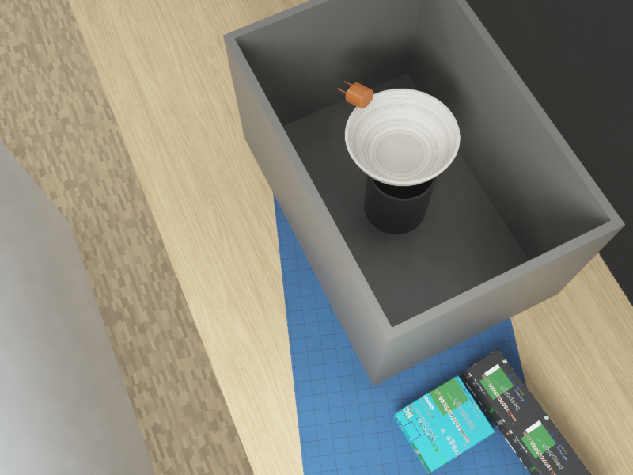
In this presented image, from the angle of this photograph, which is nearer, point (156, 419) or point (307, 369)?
point (307, 369)

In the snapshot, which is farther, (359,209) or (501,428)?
(359,209)

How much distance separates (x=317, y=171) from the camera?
0.968 m

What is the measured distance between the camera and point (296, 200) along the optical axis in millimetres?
805

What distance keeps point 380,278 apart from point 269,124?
0.264 meters

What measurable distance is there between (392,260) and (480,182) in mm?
161

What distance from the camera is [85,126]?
2027 millimetres

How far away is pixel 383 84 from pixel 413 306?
0.327 metres

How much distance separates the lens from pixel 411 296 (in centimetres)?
90.0

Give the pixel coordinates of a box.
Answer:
(443, 423)

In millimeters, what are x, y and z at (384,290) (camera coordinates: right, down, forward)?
(86, 67, 904)

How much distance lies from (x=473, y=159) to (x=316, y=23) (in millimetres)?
275

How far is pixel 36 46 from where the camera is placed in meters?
2.132

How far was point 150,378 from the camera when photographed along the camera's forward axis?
1.757m

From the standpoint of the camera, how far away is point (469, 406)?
821 mm

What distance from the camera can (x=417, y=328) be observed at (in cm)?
67.2

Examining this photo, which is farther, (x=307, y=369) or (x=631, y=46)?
(x=631, y=46)

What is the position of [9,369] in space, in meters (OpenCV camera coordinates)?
(-0.419, 0.180, 0.986)
